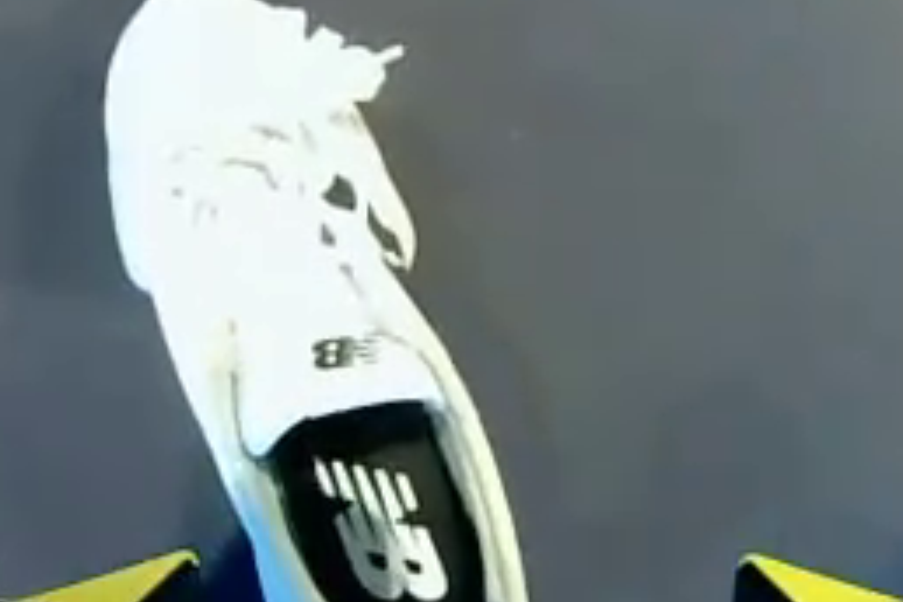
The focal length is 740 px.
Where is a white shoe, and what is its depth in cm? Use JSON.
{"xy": [264, 229], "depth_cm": 20.6}
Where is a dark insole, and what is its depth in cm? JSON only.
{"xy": [372, 505], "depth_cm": 24.5}
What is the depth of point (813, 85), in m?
0.40
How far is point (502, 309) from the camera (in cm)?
31.5
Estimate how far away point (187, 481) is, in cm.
26.7
